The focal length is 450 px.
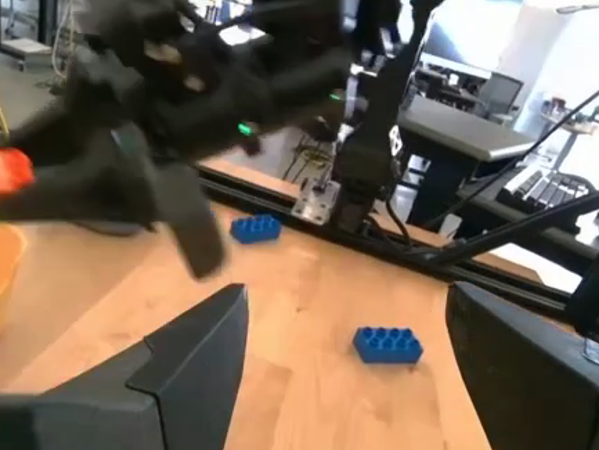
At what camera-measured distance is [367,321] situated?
499 millimetres

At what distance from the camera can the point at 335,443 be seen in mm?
341

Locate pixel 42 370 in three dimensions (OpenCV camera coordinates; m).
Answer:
(-0.188, 0.106, 0.325)

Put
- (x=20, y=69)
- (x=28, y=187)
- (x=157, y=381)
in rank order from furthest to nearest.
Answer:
(x=20, y=69) → (x=28, y=187) → (x=157, y=381)

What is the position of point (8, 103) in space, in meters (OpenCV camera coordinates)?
(-1.976, -0.827, 3.043)

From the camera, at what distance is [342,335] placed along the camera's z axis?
18.24 inches

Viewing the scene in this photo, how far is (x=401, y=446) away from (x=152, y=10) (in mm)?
348

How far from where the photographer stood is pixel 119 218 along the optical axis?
25.1 centimetres

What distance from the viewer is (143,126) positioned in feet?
0.781

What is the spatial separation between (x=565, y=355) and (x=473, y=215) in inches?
32.73

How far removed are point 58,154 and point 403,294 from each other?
1.446 feet

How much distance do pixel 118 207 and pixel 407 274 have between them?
1.531 feet

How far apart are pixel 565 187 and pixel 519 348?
1.134 m

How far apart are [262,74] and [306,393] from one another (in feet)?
0.861

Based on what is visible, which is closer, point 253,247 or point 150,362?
point 150,362

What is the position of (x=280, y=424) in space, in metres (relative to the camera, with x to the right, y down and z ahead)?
(-0.015, 0.154, 0.342)

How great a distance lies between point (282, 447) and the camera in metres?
0.324

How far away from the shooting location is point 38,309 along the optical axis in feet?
1.233

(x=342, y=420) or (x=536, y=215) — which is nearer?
(x=342, y=420)

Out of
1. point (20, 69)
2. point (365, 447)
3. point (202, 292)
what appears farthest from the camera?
point (20, 69)

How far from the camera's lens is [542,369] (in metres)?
0.068

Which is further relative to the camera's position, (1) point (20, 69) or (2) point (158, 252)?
(1) point (20, 69)

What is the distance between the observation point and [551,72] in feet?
13.212
